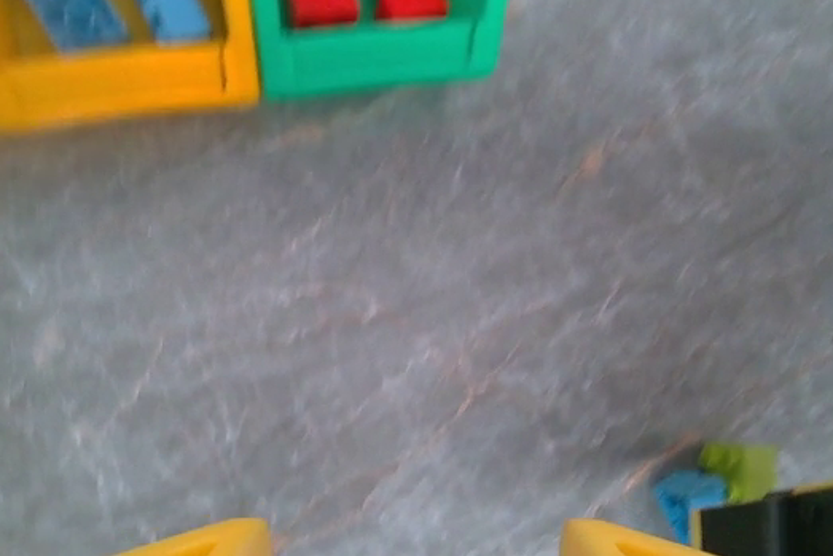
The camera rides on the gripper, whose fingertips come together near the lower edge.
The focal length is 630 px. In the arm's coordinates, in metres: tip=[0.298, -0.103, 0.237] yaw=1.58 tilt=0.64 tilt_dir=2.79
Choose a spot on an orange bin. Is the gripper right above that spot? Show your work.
Orange bin: at (26, 86)
Going straight down, the gripper lands at: (307, 449)
Offset right in the image ≈ -0.125 m
Offset up in the image ≈ 0.159 m
Image right, in the arm's axes = (cos(yaw), sin(yaw)) = (cos(1.58), sin(1.58)) = (-0.009, 1.000)
Image up, in the arm's axes = (-sin(yaw), cos(yaw)) = (-1.000, -0.009)
Move = offset right × image right + offset up × image up = -0.125 × (-0.009, 1.000) + 0.159 × (-1.000, -0.009) = (-0.158, -0.126) m
New position = tip + move = (0.298, -0.103) + (-0.158, -0.126) = (0.140, -0.229) m
Length of the move = √((-0.158)² + (-0.126)²) = 0.202 m
Lined up (within 0.02 m)? 0.202 ≥ 0.02, so no
